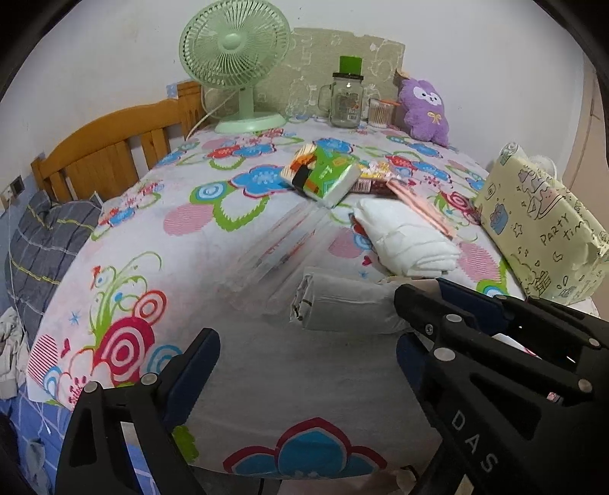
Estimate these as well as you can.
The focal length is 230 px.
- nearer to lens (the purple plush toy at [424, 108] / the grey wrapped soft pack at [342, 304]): grey wrapped soft pack
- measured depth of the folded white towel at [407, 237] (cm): 15.3
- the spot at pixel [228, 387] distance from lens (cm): 10.7
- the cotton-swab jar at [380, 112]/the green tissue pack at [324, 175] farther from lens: cotton-swab jar
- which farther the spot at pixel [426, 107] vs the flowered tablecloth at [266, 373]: spot at pixel [426, 107]
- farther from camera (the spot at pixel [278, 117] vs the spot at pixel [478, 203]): spot at pixel [278, 117]
